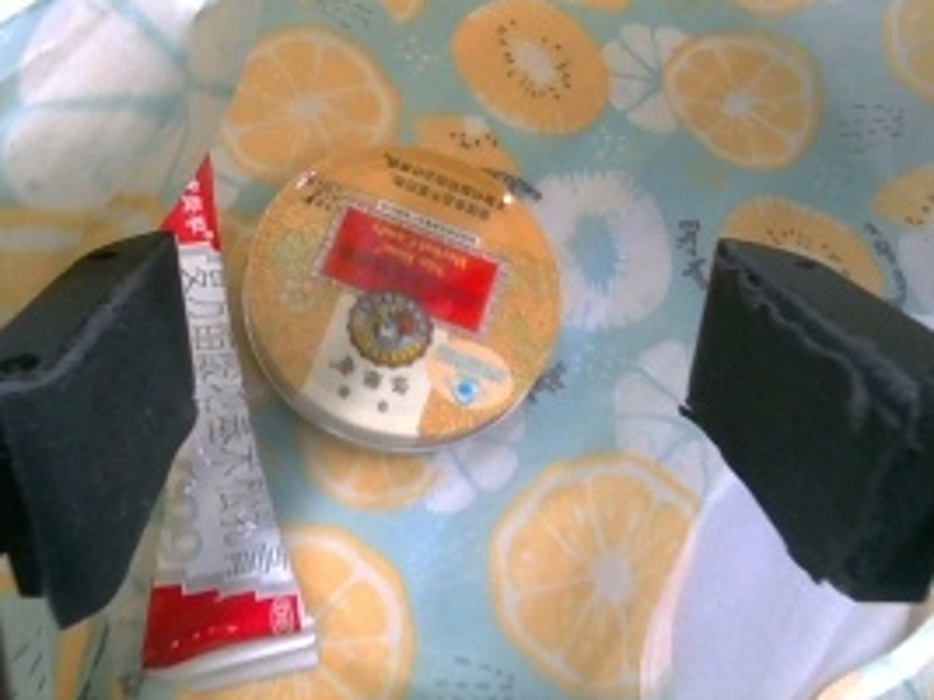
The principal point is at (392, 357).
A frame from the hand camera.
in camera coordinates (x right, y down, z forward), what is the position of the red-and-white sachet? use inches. -1.4, 1.2, 5.9
